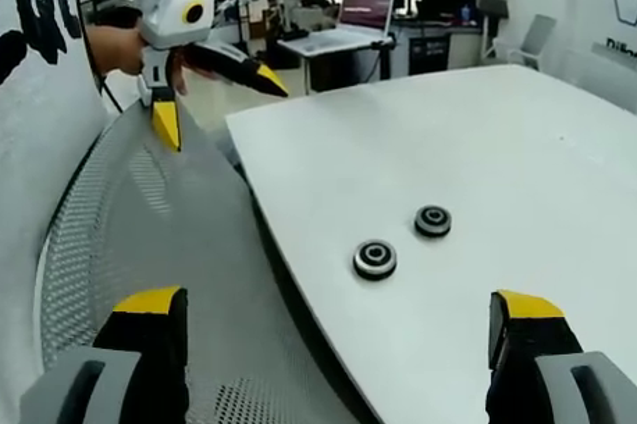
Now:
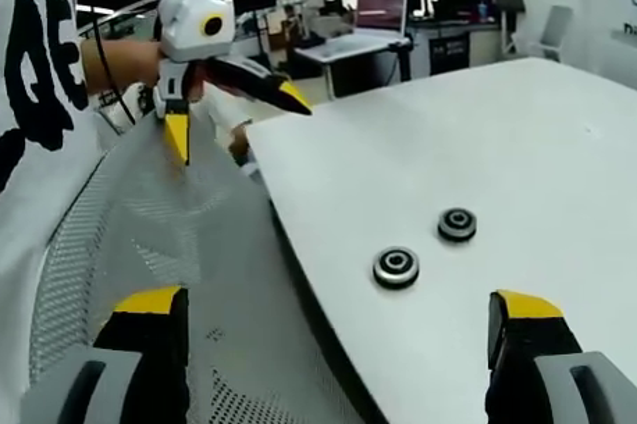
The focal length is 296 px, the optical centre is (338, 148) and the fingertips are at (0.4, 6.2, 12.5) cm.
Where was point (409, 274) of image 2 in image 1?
[387, 266]
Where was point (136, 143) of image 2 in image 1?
[128, 129]
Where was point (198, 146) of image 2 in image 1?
[187, 134]
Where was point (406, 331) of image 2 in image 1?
[387, 322]
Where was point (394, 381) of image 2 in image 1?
[376, 369]
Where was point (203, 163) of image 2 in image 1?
[191, 151]
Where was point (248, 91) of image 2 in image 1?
[225, 74]
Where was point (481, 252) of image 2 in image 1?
[457, 248]
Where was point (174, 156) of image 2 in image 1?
[165, 143]
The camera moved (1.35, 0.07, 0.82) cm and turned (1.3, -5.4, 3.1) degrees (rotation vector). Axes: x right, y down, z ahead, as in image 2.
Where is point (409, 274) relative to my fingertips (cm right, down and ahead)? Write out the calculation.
Same point in image 1: (387, 266)
Lens distortion: too large to triangulate
Estimated depth ≈ 24.2 cm
Right of the camera ≈ 6.3 cm
Down from the camera ≈ 11.3 cm
From the fingertips = (right, down, depth) - fingertips = (6.3, 11.3, 24.2) - (0.4, 6.2, 12.5) = (5.9, 5.1, 11.7) cm
Between the fingers? no
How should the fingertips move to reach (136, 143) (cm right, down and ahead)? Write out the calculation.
Same point in image 1: (128, 129)
Lens distortion: too large to triangulate
Estimated depth ≈ 20.8 cm
Right of the camera ≈ -17.0 cm
Down from the camera ≈ -0.4 cm
From the fingertips = (right, down, depth) - fingertips = (-17.0, -0.4, 20.8) - (0.4, 6.2, 12.5) = (-17.4, -6.6, 8.3) cm
Between the fingers? no
